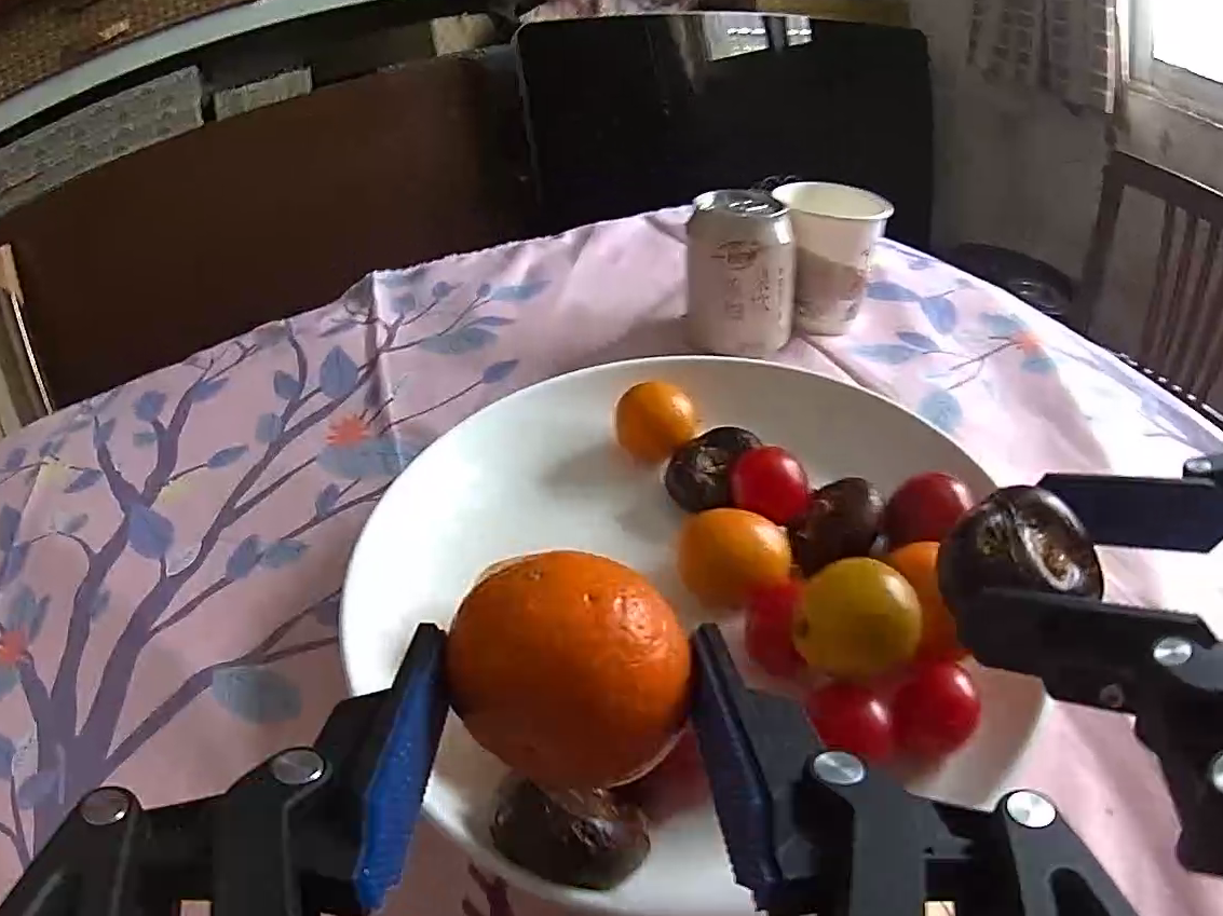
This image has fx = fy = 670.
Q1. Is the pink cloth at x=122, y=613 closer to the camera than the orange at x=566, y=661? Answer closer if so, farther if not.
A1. farther

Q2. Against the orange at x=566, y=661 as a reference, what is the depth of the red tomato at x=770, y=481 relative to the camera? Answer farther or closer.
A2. farther

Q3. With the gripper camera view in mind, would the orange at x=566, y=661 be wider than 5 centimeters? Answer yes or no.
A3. No

